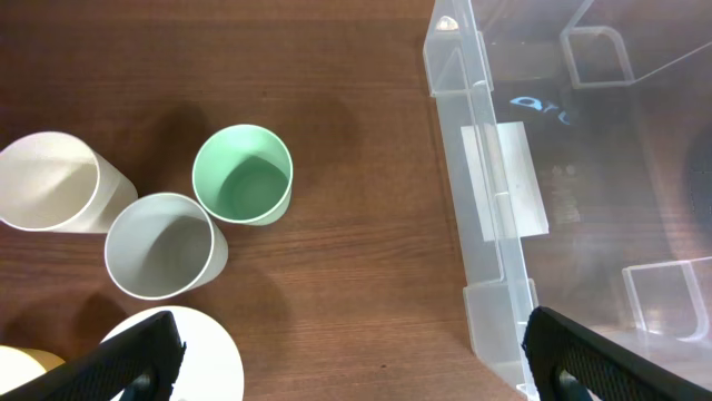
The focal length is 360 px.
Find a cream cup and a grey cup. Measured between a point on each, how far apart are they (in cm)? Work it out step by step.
Cream cup: at (50, 182), depth ~ 30.2 cm
Grey cup: at (165, 245), depth ~ 32.7 cm
Gap in the image plane ~ 10.2 cm
Depth gap = 32.7 - 30.2 = 2.5 cm
Total distance = sqrt(gap in the image plane**2 + depth gap**2) = sqrt(10.2**2 + 2.5**2) = 10.5 cm
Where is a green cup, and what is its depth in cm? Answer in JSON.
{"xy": [243, 175], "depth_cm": 35.3}
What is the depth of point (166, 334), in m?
0.089
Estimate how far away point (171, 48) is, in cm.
39.0
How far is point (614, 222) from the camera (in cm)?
38.2
